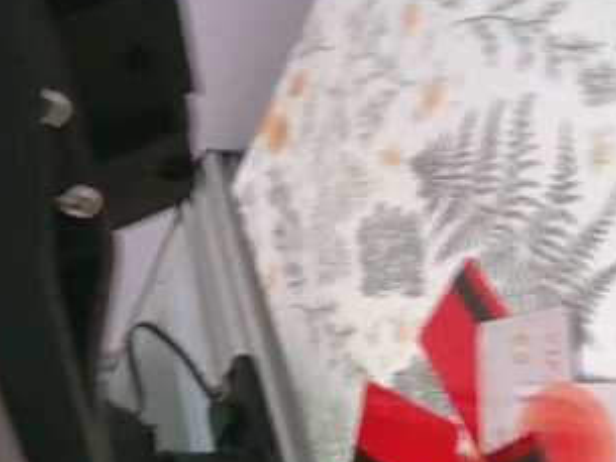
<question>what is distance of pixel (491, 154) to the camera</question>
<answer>Around 406 millimetres</answer>
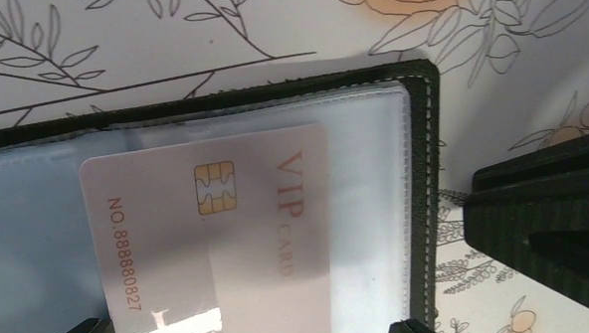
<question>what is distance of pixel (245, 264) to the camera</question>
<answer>Around 108 millimetres</answer>
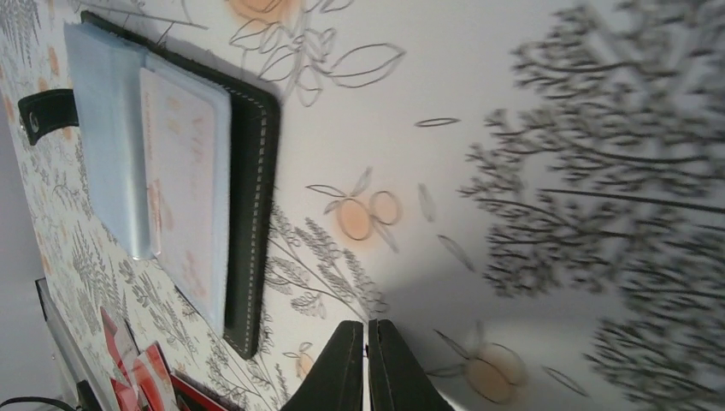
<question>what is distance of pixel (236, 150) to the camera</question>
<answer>Around 115 millimetres</answer>
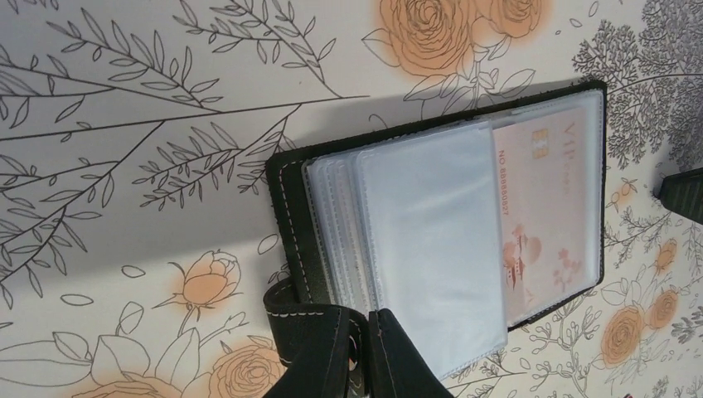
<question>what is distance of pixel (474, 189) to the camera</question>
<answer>Around 132 millimetres</answer>
